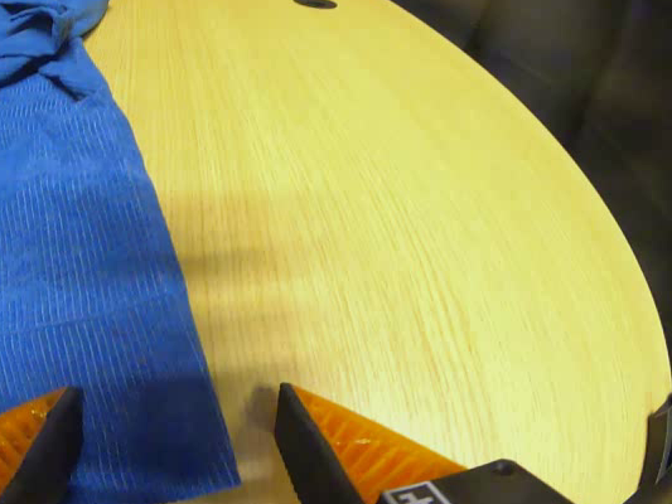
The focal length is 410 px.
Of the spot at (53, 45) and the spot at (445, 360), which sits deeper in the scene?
The spot at (53, 45)
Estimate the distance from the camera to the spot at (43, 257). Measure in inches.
Around 5.6 inches
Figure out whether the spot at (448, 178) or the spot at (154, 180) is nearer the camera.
The spot at (154, 180)
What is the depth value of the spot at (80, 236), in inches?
Around 6.1 inches
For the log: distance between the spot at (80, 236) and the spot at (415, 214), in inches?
Around 6.8 inches
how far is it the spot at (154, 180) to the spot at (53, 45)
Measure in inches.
Around 7.3 inches
